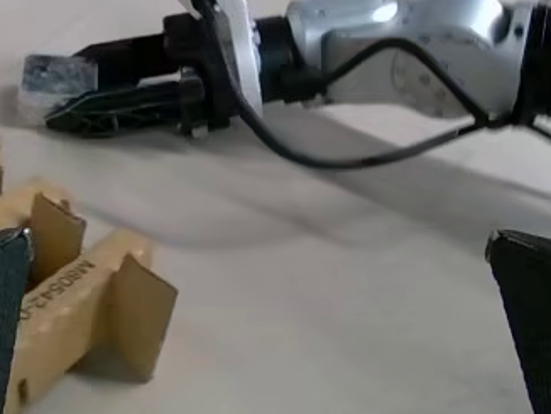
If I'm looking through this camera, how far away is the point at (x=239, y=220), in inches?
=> 12.9 in
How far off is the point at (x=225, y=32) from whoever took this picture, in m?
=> 0.318 m
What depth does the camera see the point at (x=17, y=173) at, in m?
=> 0.315 m
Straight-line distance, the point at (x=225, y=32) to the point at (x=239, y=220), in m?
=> 0.090 m
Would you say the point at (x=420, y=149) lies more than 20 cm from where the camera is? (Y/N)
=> Y
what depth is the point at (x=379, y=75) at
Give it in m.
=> 0.351 m
